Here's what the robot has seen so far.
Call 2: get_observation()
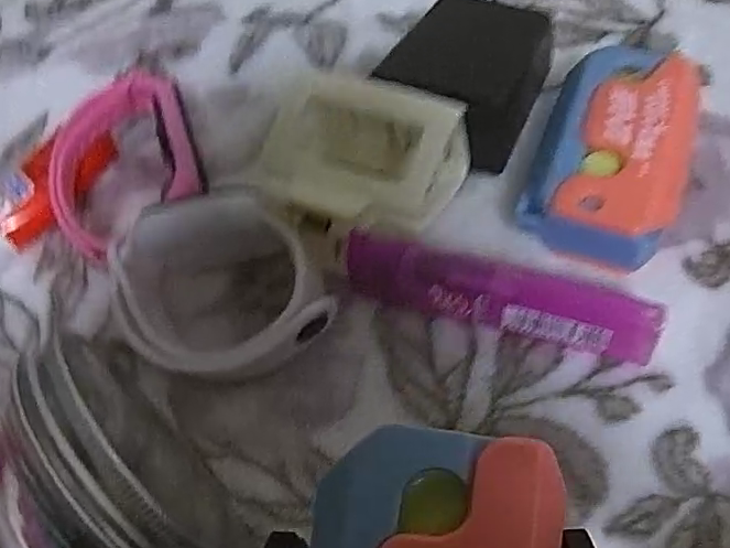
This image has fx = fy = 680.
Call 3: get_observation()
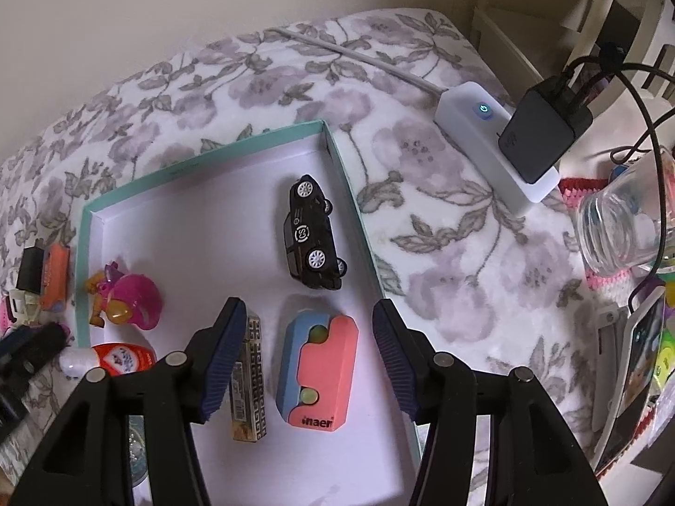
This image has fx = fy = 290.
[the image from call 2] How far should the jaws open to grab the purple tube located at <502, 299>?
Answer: 0.7 inches
